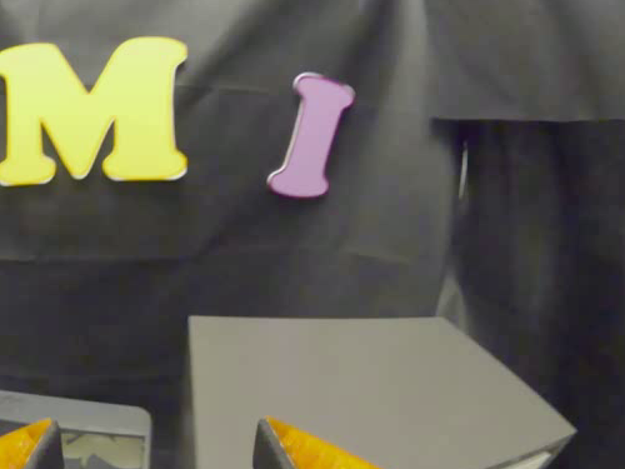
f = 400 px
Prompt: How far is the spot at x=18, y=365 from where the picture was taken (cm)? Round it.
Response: Approx. 65 centimetres

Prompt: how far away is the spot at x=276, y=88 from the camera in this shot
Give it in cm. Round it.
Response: Approx. 73 centimetres

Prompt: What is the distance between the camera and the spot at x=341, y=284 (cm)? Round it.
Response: Approx. 89 centimetres

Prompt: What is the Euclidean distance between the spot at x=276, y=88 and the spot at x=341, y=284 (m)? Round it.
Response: Approx. 0.49 metres

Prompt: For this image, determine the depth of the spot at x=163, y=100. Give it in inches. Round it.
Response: Approx. 26 inches

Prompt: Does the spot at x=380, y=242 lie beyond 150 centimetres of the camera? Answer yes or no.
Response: No

